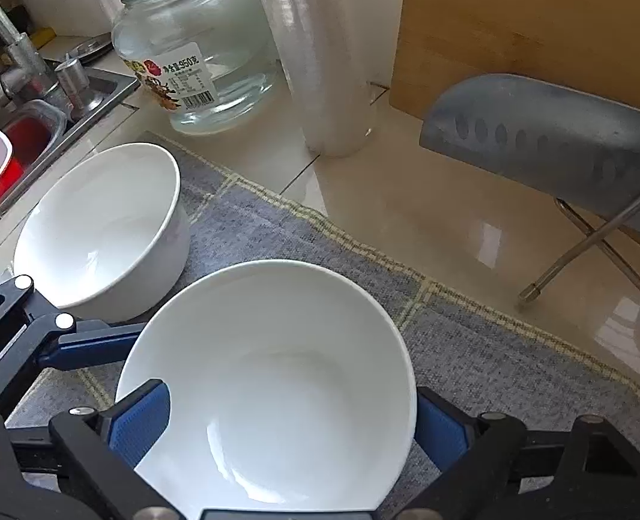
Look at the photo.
So how far away from us is pixel x=344, y=175 in this picture (millimetres)? No need to be exact. Answer in a sentence. -> Measured from the camera, pixel x=344, y=175 is 266 mm away.
How far does pixel x=268, y=519 sit from the white bowl @ x=281, y=373 (millimetres)? No need to be exact. Answer in a sentence. -> The distance separating the white bowl @ x=281, y=373 and pixel x=268, y=519 is roughly 102 mm.
Distance between pixel x=266, y=209 and pixel x=639, y=271 please
Report lengths in millimetres. No need to be exact. Answer in a sentence. -> A straight line from pixel x=266, y=209 to pixel x=639, y=271 would be 212 mm long.
Distance from camera: which is greater, pixel x=268, y=519 or pixel x=479, y=81? Answer in a sentence. -> As for pixel x=268, y=519 and pixel x=479, y=81, the farther away is pixel x=479, y=81.
What's the depth of the white bowl @ x=281, y=373 in this frame (millimetres)? No need to be exact. Answer in a sentence. -> Relative to the camera, the white bowl @ x=281, y=373 sits at a depth of 156 mm.
